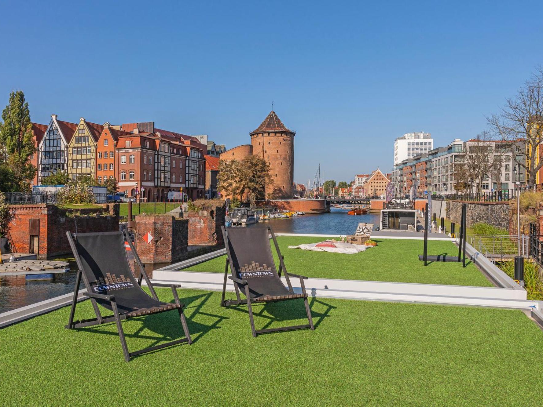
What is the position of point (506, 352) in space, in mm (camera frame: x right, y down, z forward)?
(2625, 1673, 4827)

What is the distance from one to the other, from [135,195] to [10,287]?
1812 inches

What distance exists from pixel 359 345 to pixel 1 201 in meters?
24.8

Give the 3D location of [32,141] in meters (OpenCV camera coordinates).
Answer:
(-26.85, -6.94, 47.99)

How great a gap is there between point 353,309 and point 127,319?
131 inches

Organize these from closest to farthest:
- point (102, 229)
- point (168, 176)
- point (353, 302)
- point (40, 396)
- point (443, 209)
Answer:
1. point (40, 396)
2. point (353, 302)
3. point (102, 229)
4. point (443, 209)
5. point (168, 176)

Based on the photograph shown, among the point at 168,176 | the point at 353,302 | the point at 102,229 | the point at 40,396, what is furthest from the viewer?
the point at 168,176

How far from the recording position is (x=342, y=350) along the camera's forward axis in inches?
191

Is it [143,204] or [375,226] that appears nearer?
[375,226]

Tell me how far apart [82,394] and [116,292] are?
1746mm

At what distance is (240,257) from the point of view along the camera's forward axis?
20.5 feet

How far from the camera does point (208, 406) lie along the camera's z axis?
3.55 metres

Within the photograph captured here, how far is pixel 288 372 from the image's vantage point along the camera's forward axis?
4.23 metres

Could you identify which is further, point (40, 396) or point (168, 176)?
point (168, 176)

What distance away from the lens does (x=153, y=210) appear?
49.5m

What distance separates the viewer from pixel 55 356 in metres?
4.56

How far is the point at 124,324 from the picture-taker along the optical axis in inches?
227

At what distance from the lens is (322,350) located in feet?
15.9

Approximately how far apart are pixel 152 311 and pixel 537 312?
17.7 feet

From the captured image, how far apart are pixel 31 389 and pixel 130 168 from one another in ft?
196

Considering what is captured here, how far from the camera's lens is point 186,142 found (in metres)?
74.1

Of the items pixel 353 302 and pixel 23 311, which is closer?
pixel 23 311

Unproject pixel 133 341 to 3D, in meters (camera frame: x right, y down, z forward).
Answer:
(-1.63, 1.64, 5.07)
